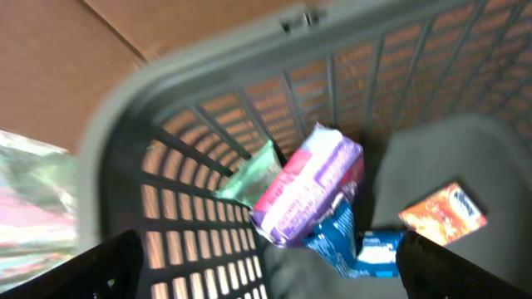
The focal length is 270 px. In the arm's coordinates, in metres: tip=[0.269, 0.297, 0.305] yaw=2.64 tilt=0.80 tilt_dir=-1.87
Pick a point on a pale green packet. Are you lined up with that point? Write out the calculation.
Pale green packet: at (248, 183)
Where the gripper would land if it went straight down: (305, 242)
Error right in the image ≈ -0.061 m
Error up in the image ≈ 0.061 m
Image right, in the arm's axes = (cos(yaw), sin(yaw)) = (cos(2.64), sin(2.64)) = (-0.877, 0.481)
Image up, in the arm's axes = (-sin(yaw), cos(yaw)) = (-0.481, -0.877)
Move = error right · image right + error up · image up = -0.061 · (-0.877, 0.481) + 0.061 · (-0.481, -0.877) = (0.024, -0.083) m
Goal = tip + move = (0.269, 0.297) + (0.024, -0.083) = (0.293, 0.214) m
Distance to move = √(0.024² + (-0.083)²) = 0.086 m
Lined up (within 0.02 m)? 0.086 ≥ 0.02, so no
